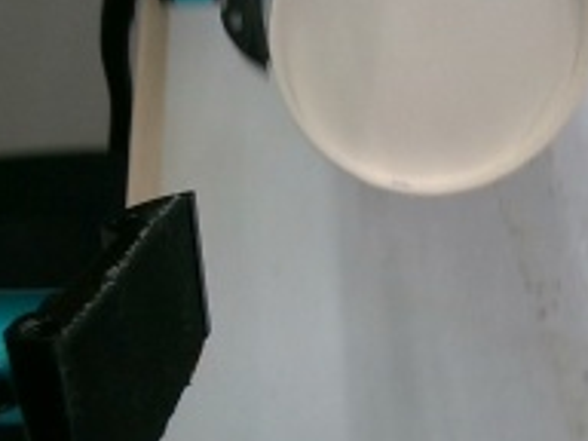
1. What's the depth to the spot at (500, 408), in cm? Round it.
23
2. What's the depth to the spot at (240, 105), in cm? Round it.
31
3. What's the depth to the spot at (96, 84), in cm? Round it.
119
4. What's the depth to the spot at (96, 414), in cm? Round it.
7
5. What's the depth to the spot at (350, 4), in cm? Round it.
14
